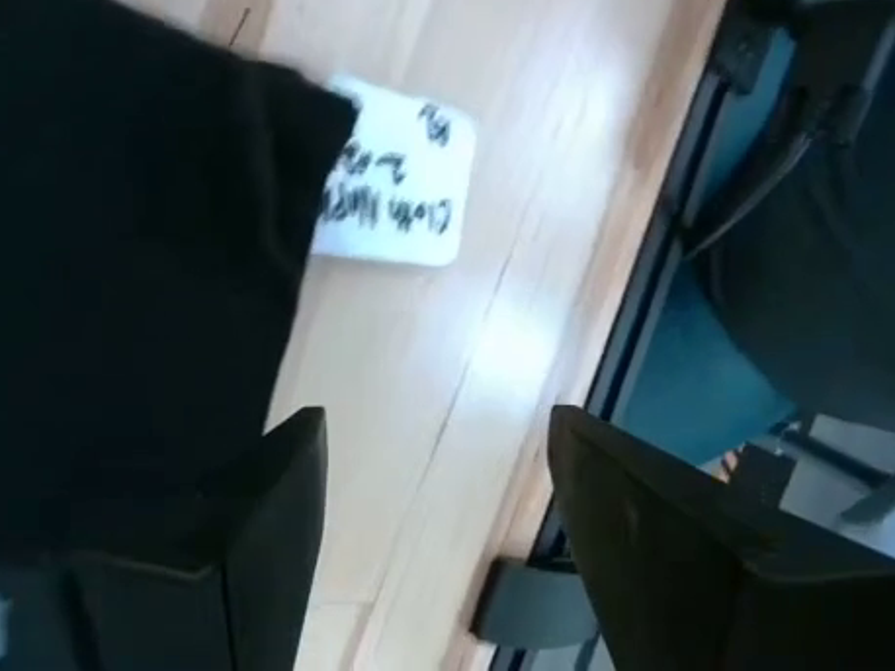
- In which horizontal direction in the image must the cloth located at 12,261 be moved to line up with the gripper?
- Right.
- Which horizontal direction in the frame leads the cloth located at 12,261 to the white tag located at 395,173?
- Right.
